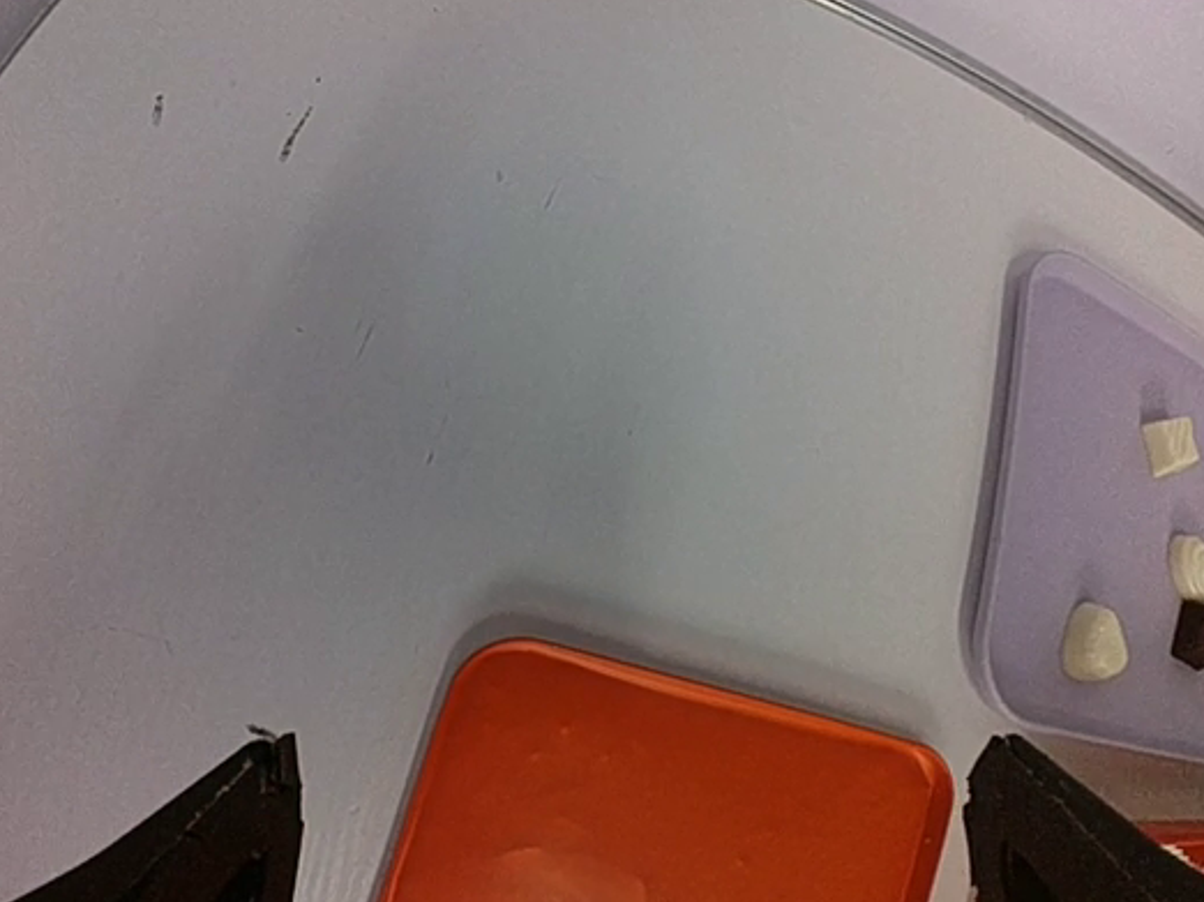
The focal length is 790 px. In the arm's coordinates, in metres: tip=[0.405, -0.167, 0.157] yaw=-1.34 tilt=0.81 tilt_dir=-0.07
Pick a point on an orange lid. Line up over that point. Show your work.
Orange lid: at (614, 810)
Spot straight below the gripper: (493, 710)
Gap right in the picture ≈ 0.039 m
Gap up in the picture ≈ -0.033 m
Picture right, in the arm's axes = (cos(yaw), sin(yaw)) = (cos(-1.34), sin(-1.34)) = (0.229, -0.973)
Picture up, in the arm's axes = (-sin(yaw), cos(yaw)) = (0.973, 0.229)
Move = gap right × picture right + gap up × picture up = 0.039 × (0.229, -0.973) + (-0.033) × (0.973, 0.229) = (-0.023, -0.046) m
New position = tip + move = (0.405, -0.167) + (-0.023, -0.046) = (0.382, -0.213) m
Length of the move = √((-0.023)² + (-0.046)²) = 0.051 m
Lined up already (within 0.02 m)? 0.051 ≥ 0.02, so no
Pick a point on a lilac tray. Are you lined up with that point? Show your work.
Lilac tray: at (1085, 524)
Spot straight below the gripper: (493, 710)
Gap right in the picture ≈ 0.249 m
Gap up in the picture ≈ 0.064 m
Picture right, in the arm's axes = (cos(yaw), sin(yaw)) = (cos(-1.34), sin(-1.34)) = (0.229, -0.973)
Picture up, in the arm's axes = (-sin(yaw), cos(yaw)) = (0.973, 0.229)
Move = gap right × picture right + gap up × picture up = 0.249 × (0.229, -0.973) + 0.064 × (0.973, 0.229) = (0.119, -0.228) m
New position = tip + move = (0.405, -0.167) + (0.119, -0.228) = (0.524, -0.395) m
Length of the move = √(0.119² + (-0.228)²) = 0.257 m
Lined up (within 0.02 m)? 0.257 ≥ 0.02, so no
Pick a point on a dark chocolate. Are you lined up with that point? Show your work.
Dark chocolate: at (1202, 628)
Spot straight below the gripper: (493, 710)
Gap right in the picture ≈ 0.318 m
Gap up in the picture ≈ 0.010 m
Picture right, in the arm's axes = (cos(yaw), sin(yaw)) = (cos(-1.34), sin(-1.34)) = (0.229, -0.973)
Picture up, in the arm's axes = (-sin(yaw), cos(yaw)) = (0.973, 0.229)
Move = gap right × picture right + gap up × picture up = 0.318 × (0.229, -0.973) + 0.010 × (0.973, 0.229) = (0.083, -0.307) m
New position = tip + move = (0.405, -0.167) + (0.083, -0.307) = (0.488, -0.474) m
Length of the move = √(0.083² + (-0.307)²) = 0.318 m
Lined up (within 0.02 m)? 0.318 ≥ 0.02, so no
